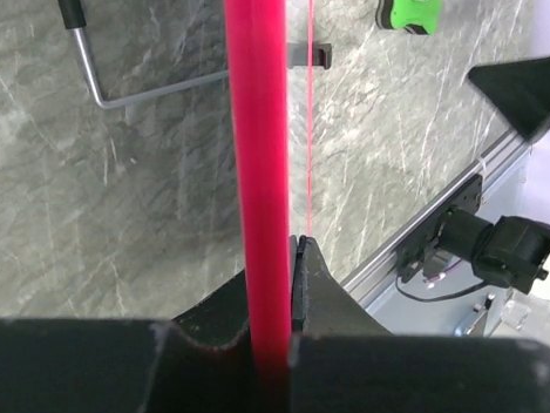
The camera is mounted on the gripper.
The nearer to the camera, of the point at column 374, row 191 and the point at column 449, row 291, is the point at column 374, row 191.
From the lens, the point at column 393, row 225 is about 55.7 cm away.
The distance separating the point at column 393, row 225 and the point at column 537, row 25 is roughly 38.2 cm.
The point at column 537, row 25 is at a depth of 63.1 cm.
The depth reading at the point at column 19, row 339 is 3.4 cm.
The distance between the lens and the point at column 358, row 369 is 3.1 cm.
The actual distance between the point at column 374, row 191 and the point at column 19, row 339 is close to 48.4 cm.
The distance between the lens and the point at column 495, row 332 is 106.9 cm.
